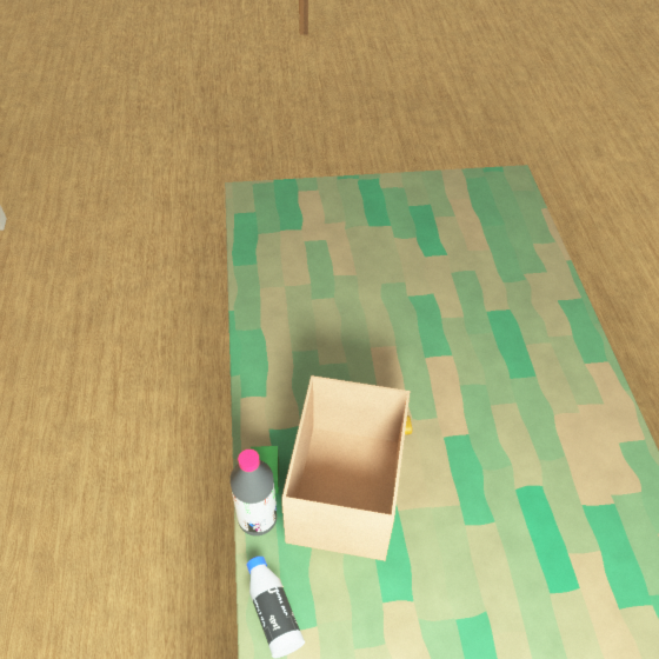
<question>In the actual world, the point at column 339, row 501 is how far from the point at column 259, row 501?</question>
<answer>184 millimeters</answer>
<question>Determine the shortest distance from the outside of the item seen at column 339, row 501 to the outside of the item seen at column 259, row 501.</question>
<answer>23 millimeters</answer>
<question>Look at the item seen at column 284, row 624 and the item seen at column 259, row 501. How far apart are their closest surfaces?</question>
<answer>48 millimeters</answer>
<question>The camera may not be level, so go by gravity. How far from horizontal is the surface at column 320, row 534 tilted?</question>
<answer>90 deg</answer>
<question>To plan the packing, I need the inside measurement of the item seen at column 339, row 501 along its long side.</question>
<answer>217 millimeters</answer>
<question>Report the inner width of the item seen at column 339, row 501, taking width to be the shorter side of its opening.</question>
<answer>157 millimeters</answer>
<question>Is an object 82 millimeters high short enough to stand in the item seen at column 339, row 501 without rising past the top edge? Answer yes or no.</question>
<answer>yes</answer>
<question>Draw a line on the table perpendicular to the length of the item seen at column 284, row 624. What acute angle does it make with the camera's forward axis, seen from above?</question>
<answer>66 deg</answer>
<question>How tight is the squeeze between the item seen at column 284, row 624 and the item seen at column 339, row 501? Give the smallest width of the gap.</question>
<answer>48 millimeters</answer>
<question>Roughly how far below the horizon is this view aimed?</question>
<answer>51 deg</answer>
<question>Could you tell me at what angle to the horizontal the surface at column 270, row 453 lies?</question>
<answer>0 deg</answer>
